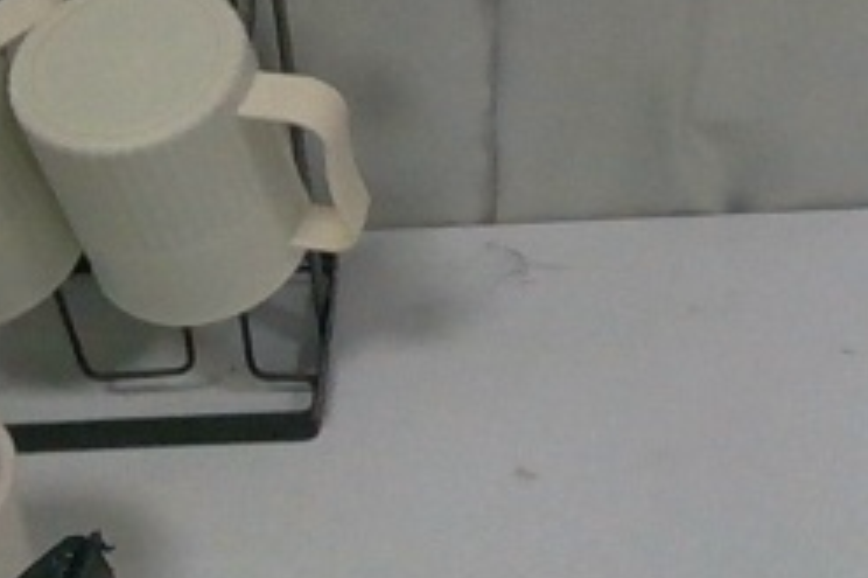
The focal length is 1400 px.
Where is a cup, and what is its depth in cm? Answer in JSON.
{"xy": [145, 106], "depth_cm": 41.8}
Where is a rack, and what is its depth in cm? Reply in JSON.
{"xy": [152, 397], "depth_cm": 53.1}
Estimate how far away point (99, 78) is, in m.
0.424
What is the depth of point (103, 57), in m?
0.428
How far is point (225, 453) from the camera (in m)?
0.510
